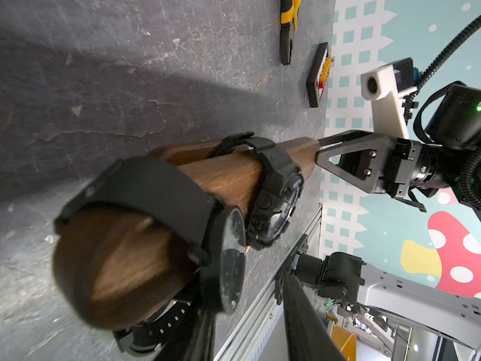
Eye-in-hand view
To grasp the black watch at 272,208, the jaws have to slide right.
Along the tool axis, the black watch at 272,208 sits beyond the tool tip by 0.030 metres.
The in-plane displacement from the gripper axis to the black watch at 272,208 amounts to 0.013 metres to the right and 0.022 metres up.
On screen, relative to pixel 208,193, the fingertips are lower.
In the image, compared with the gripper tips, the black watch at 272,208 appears higher.
